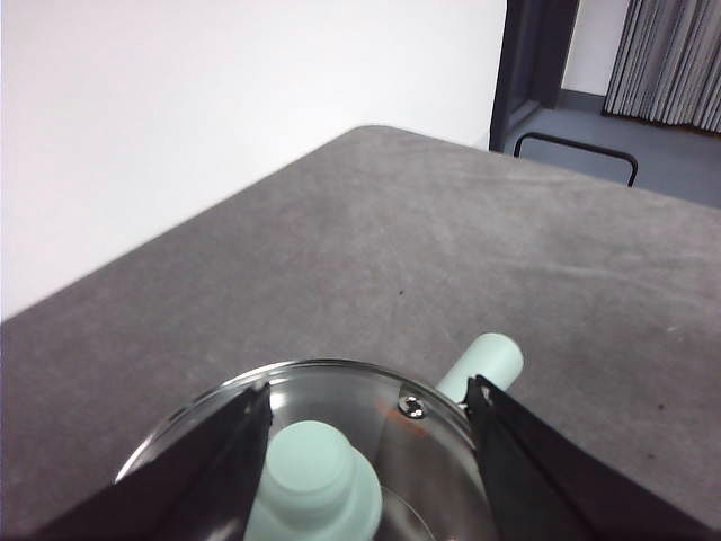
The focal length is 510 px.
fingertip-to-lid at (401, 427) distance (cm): 12.8
